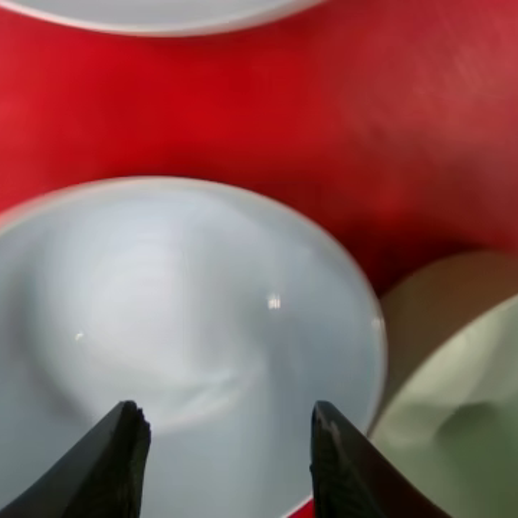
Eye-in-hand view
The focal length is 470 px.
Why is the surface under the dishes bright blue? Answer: The surface isn't blue; it's red.
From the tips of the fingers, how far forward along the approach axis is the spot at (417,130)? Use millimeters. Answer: 82 millimetres
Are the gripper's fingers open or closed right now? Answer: Open
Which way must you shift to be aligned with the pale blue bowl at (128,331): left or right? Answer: left
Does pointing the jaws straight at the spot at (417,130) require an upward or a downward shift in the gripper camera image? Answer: up
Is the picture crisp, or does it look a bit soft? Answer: It looks rather soft and blurry, with little fine detail.
